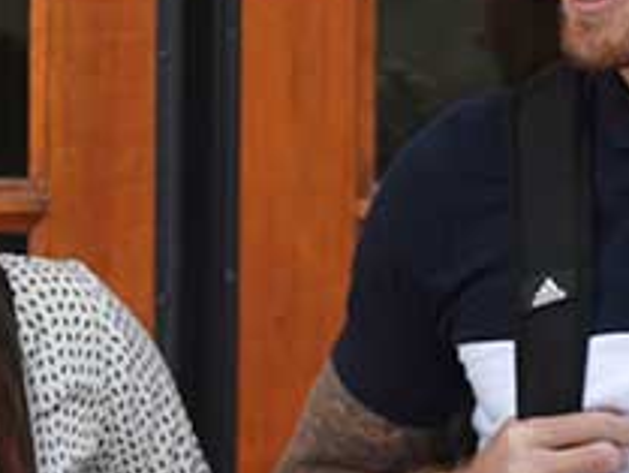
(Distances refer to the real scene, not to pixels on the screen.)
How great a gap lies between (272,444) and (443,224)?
0.81m

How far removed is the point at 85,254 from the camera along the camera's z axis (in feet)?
11.5

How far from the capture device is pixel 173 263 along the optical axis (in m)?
3.53

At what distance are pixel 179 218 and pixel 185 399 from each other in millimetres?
202

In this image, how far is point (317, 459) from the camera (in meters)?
2.87

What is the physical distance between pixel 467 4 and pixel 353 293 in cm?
73

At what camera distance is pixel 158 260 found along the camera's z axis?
3525mm

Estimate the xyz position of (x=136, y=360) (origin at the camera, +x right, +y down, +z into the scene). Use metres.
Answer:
(-0.16, 0.11, 2.93)

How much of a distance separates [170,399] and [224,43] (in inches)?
25.6

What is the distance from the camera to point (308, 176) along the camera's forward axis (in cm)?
353

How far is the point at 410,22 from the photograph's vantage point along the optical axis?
3.52m

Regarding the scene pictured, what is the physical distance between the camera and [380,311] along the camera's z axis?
2819 mm

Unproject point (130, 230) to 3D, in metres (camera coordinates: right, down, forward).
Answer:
(-0.20, -0.01, 3.52)

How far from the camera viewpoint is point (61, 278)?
292 centimetres

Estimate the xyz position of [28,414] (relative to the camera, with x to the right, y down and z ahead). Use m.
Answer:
(-0.25, 0.16, 2.83)

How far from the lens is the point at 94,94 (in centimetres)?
350
